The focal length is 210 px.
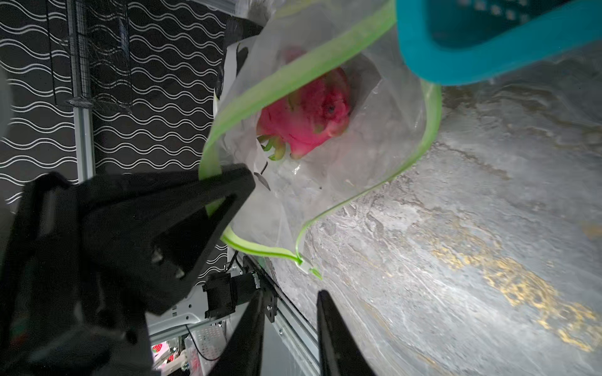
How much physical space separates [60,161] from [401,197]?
0.77m

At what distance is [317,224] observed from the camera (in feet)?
1.13

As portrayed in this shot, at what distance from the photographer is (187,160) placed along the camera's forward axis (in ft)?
2.30

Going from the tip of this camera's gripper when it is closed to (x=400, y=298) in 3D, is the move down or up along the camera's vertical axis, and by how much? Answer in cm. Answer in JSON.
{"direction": "down", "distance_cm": 6.3}

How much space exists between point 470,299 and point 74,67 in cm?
86.2

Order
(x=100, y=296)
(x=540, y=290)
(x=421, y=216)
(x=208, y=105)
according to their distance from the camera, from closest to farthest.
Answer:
(x=100, y=296), (x=540, y=290), (x=421, y=216), (x=208, y=105)

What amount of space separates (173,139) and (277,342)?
61.3 centimetres

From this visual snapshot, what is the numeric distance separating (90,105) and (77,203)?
64.6cm

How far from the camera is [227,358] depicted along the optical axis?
0.06 meters

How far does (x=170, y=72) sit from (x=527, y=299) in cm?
84.1

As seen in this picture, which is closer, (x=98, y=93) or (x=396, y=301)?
(x=396, y=301)

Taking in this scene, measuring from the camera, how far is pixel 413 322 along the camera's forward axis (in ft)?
0.70

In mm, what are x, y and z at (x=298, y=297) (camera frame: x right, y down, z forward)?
(11, 199, 400)

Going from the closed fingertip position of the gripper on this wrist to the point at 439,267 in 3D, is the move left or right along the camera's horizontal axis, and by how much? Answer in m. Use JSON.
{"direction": "right", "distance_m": 0.133}

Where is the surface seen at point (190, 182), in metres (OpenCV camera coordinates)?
(-0.057, -0.001, 0.117)

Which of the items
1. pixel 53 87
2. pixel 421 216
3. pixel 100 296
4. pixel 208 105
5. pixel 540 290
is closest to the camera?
pixel 100 296

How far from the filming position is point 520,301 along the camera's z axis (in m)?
0.15

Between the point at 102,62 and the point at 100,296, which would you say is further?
the point at 102,62

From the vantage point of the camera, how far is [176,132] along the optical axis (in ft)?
2.21

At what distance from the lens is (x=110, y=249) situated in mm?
86

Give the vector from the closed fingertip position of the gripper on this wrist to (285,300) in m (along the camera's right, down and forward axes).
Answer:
(-0.017, 0.174, 0.346)

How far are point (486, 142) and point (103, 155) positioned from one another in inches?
31.27

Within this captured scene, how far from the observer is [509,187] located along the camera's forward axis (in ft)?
0.50

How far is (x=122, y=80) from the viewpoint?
589 mm

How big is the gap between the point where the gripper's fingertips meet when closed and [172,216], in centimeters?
7.1

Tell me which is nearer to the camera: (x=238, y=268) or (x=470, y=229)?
(x=470, y=229)

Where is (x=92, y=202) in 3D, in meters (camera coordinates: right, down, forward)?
(-0.093, 0.008, 0.098)
